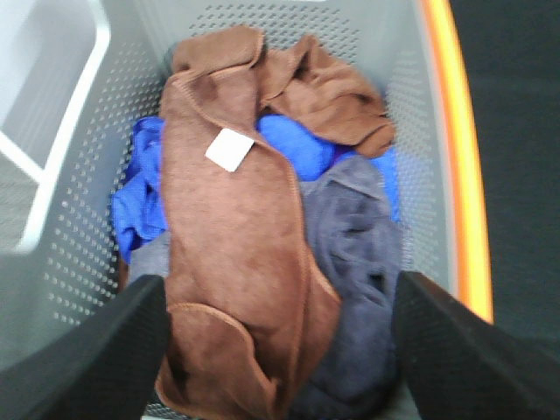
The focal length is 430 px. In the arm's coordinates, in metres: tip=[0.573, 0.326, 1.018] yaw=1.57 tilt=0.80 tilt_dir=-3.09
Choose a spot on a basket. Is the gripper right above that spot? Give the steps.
Basket: at (80, 220)
Spot straight below the gripper: (287, 355)
Error right in the picture: about -0.154 m
Error up in the picture: about 0.095 m
Picture right, in the arm's axes = (cos(yaw), sin(yaw)) = (cos(1.57), sin(1.57)) = (0.001, 1.000)
Picture up, in the arm's axes = (-sin(yaw), cos(yaw)) = (-1.000, 0.001)
Move = error right * picture right + error up * picture up = -0.154 * (0.001, 1.000) + 0.095 * (-1.000, 0.001) = (-0.095, -0.154) m
Target = tip + move = (0.573, 0.326) + (-0.095, -0.154) = (0.478, 0.172) m
Length of the move = sqrt((-0.095)^2 + (-0.154)^2) = 0.181 m
Lined up (within 0.02 m)? 0.181 >= 0.02, so no
